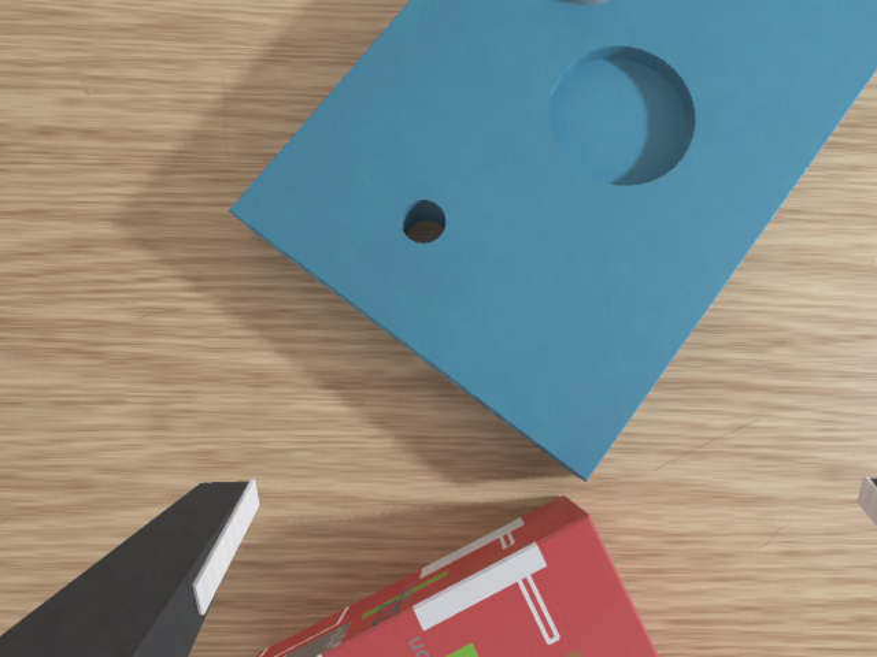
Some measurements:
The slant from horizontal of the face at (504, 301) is 0 deg.
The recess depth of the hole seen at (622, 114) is 0.7 centimetres.
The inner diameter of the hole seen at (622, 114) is 4.5 centimetres.
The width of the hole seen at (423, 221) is 1.3 centimetres.
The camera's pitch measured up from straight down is 8 deg.
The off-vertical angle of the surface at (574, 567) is 90 deg.
